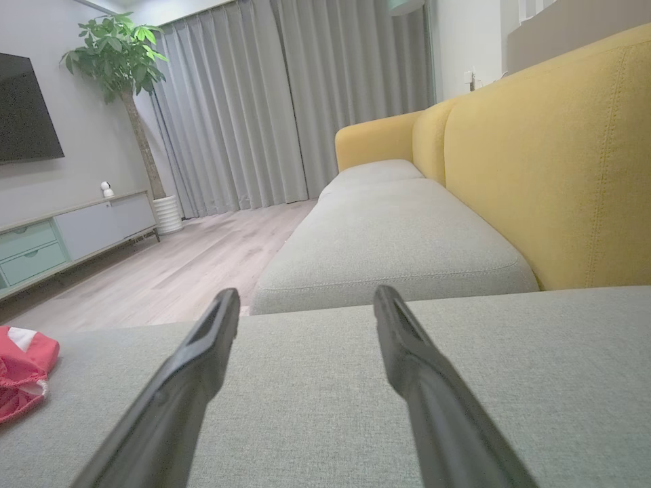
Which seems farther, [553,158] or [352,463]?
[553,158]

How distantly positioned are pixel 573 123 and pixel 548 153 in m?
0.07

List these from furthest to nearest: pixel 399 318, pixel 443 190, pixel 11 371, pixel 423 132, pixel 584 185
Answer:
pixel 423 132 > pixel 443 190 > pixel 584 185 > pixel 11 371 > pixel 399 318

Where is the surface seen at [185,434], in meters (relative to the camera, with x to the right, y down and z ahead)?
(-0.030, 0.040, 0.066)

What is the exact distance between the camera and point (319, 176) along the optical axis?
152.42 inches

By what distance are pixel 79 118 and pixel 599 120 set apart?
11.453ft

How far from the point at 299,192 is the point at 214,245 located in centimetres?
160.7

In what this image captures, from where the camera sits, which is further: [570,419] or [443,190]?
[443,190]

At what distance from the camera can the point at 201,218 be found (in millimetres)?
4021

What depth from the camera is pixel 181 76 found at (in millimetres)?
3682

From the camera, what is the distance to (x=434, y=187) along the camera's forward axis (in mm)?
1330

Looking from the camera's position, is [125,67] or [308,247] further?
[125,67]

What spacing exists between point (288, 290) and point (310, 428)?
43.2cm

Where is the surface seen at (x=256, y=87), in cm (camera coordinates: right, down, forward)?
(-74.0, -166.5, 365.0)

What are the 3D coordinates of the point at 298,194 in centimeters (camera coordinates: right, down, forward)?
(-32.7, -58.1, 396.1)

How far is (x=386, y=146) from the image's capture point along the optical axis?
111.00 inches

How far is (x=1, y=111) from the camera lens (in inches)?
80.35

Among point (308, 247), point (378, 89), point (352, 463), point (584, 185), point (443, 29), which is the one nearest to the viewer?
point (352, 463)

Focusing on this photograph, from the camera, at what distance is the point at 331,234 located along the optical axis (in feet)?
2.86

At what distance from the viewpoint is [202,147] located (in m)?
3.91

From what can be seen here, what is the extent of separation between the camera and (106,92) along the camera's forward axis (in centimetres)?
311.5

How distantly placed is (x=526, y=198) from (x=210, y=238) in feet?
8.44

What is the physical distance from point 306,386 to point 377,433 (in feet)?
0.27
